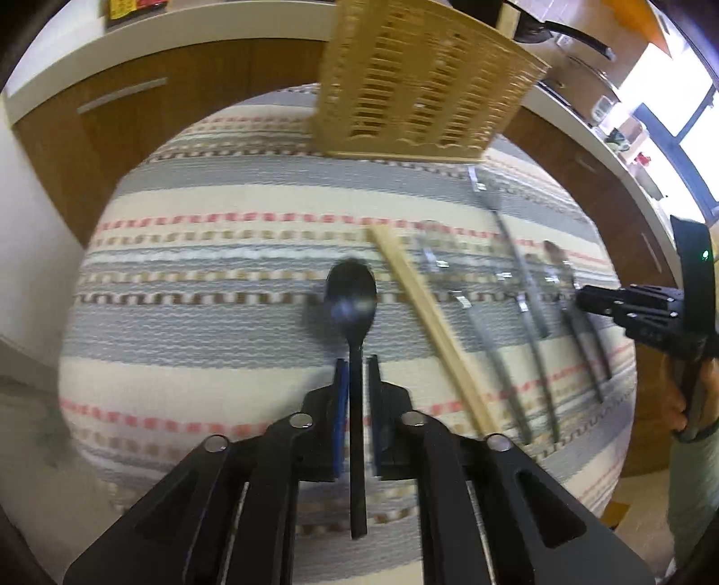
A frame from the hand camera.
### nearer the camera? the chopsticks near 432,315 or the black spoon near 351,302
The black spoon

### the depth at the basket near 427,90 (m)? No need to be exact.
0.16 metres

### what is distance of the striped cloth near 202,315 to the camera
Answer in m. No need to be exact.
0.13 metres

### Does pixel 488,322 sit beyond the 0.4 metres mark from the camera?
No

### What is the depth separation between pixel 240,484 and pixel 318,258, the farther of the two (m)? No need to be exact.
0.10 metres

